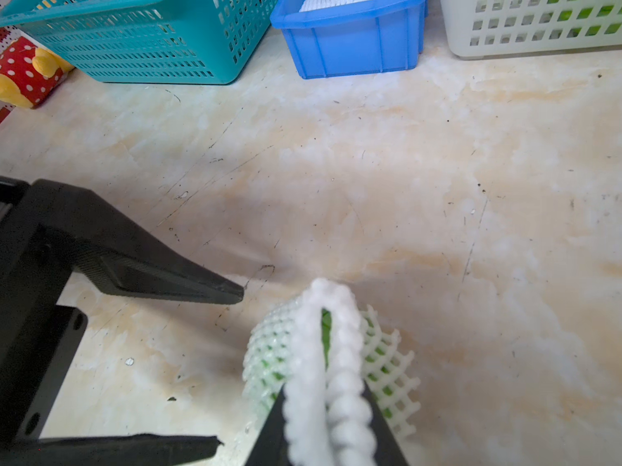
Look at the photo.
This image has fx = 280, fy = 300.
Which way is the teal basket at (x=176, y=42), left or right of the gripper jaws?
=> left
Please say distance from gripper finger tip until the white basket at (x=490, y=26). Use inches. Leave out the unit.
=> 10.6
Estimate the distance from the camera to the teal basket at (x=176, y=42). Use inches. Leave out the unit.
=> 11.1
